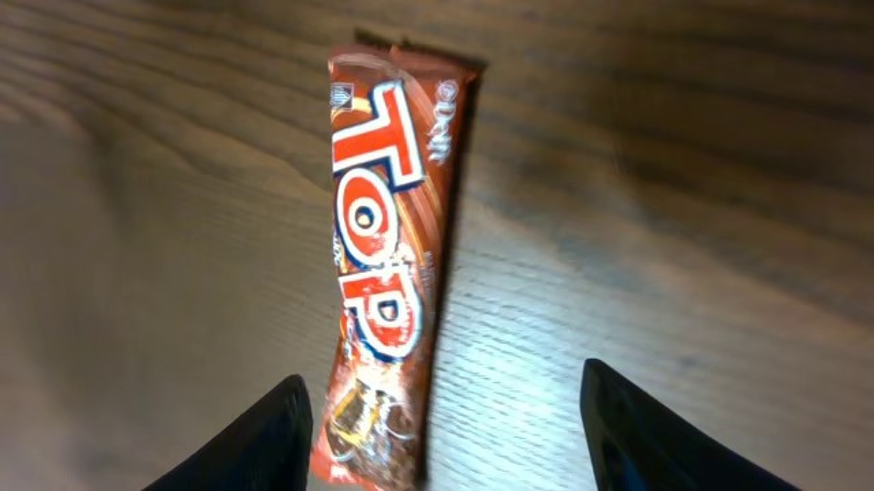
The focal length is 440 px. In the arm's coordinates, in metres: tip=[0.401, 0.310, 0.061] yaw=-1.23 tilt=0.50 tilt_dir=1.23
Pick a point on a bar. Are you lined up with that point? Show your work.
Bar: pixel (378, 273)
Where the gripper would land: (506, 324)
Error right in the picture ≈ -0.038 m
Error up in the picture ≈ 0.019 m
Picture right, in the arm's axes = (cos(yaw), sin(yaw)) = (cos(-1.23), sin(-1.23)) = (0.334, -0.942)
Picture up, in the arm's axes = (-sin(yaw), cos(yaw)) = (0.942, 0.334)
Move = error right × picture right + error up × picture up = -0.038 × (0.334, -0.942) + 0.019 × (0.942, 0.334) = (0.005, 0.042) m
Goal = tip + move = (0.401, 0.310) + (0.005, 0.042) = (0.406, 0.352) m
Distance to move = √(0.005² + 0.042²) = 0.042 m
Lined up (within 0.02 m)? 0.042 ≥ 0.02, so no
